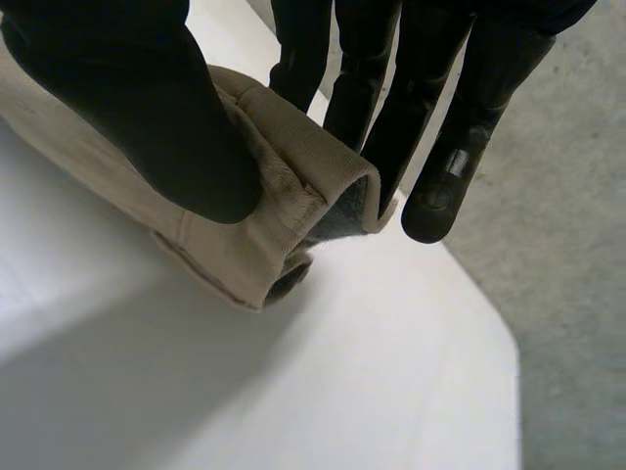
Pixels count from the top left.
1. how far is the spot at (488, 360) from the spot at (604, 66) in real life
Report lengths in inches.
They're about 15.7in apart.
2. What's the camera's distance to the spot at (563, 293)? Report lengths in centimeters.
56.2cm or so.
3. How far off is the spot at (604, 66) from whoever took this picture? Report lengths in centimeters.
It's roughly 47.7cm from the lens.
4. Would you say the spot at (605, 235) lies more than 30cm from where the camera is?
Yes
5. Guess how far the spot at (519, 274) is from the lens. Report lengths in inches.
23.0in.
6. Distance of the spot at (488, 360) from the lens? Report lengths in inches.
Around 19.4in.
